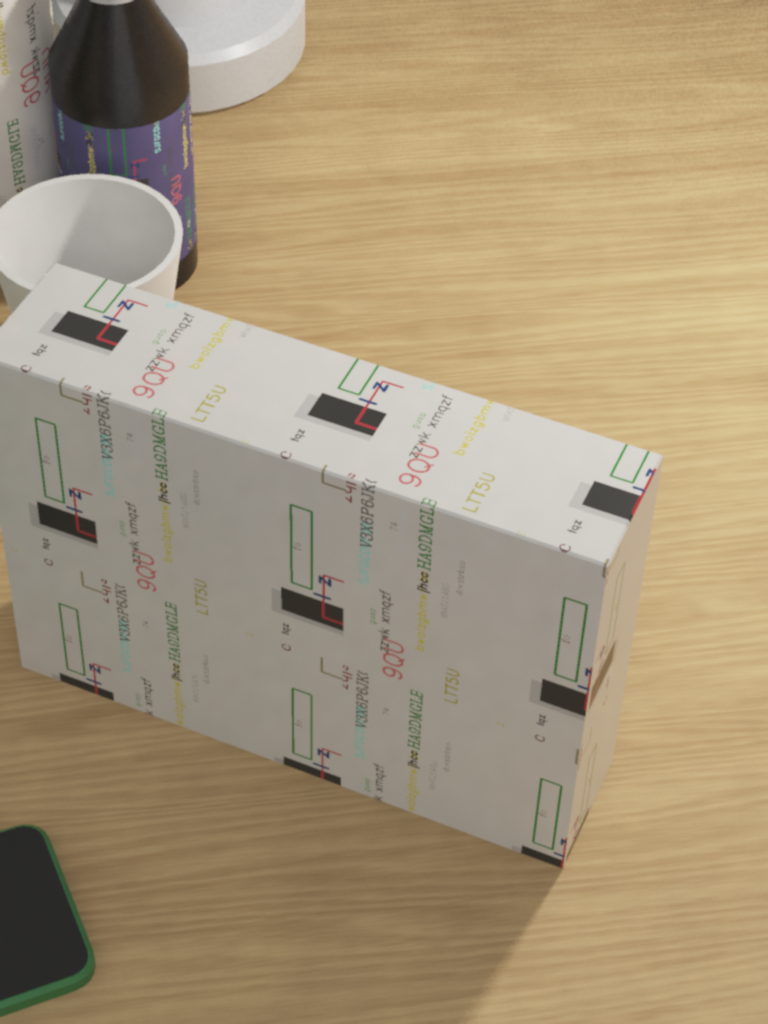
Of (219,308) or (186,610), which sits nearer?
(186,610)

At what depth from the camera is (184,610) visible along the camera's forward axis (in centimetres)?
75.8

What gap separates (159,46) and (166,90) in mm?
18

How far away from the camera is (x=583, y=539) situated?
2.166 feet

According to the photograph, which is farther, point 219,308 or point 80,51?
point 219,308

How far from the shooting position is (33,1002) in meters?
0.725

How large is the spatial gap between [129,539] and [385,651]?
9.7cm

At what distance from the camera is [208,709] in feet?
2.605

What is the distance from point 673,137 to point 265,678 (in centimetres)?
42.8

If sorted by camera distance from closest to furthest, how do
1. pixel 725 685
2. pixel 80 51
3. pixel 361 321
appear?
pixel 725 685, pixel 80 51, pixel 361 321

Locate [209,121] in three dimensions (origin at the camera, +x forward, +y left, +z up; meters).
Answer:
(1.066, 0.086, 0.192)

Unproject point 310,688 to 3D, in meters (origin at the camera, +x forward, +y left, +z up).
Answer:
(0.759, 0.026, -0.062)

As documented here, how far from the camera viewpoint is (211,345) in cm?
71.6

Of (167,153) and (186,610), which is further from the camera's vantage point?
(167,153)

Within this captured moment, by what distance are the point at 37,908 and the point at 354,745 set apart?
0.405ft

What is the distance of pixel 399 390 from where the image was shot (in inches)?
27.70

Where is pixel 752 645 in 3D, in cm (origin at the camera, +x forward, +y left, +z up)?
(84.4, -14.3, -5.2)

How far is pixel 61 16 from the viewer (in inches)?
41.96

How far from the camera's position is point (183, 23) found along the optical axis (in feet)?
3.472

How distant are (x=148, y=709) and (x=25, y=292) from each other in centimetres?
17.9

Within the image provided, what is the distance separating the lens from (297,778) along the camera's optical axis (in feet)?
2.608

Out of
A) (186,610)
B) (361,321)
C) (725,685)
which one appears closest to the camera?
(186,610)

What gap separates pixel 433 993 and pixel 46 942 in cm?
13.2
